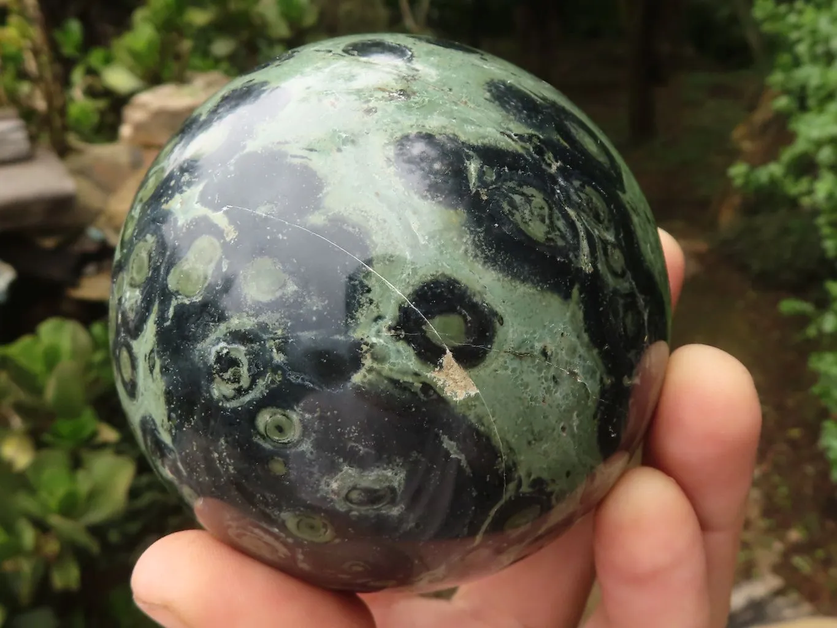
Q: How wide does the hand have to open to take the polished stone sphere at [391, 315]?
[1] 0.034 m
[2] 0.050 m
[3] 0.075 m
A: [3] 0.075 m
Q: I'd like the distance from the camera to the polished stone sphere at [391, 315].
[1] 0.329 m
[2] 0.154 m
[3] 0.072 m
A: [2] 0.154 m
